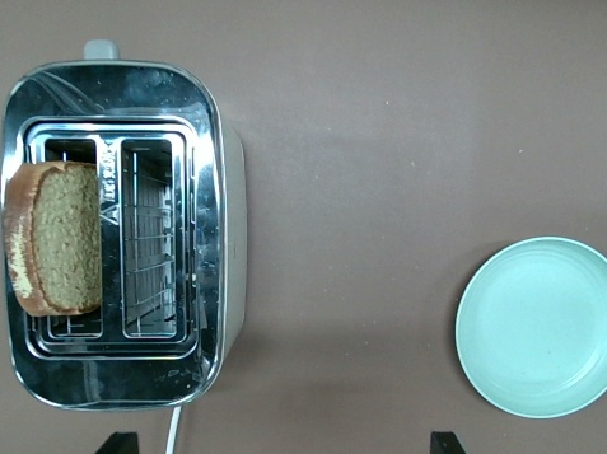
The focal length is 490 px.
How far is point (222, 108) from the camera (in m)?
0.520
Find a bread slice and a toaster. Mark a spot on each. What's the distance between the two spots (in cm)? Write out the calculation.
Bread slice: at (51, 196), depth ≈ 31.5 cm
Toaster: at (141, 120), depth ≈ 33.7 cm
Offset across the image ≈ 7.5 cm
Depth offset = 33.7 - 31.5 = 2.2 cm
Straight-line distance = sqrt(offset across the image^2 + depth offset^2) = sqrt(7.5^2 + 2.2^2) = 7.8 cm
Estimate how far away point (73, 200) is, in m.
0.341
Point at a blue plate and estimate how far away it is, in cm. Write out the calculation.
Position in the image: (544, 336)
Opposite edges: (544, 238), (544, 417)
Apparent size = 417 - 238 = 179 px
Actual size ≈ 19.9 cm
Distance from the camera = focal length * actual size / apparent size = 490 * 19.9 / 179 = 54.5 cm
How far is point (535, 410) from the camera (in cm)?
54.3
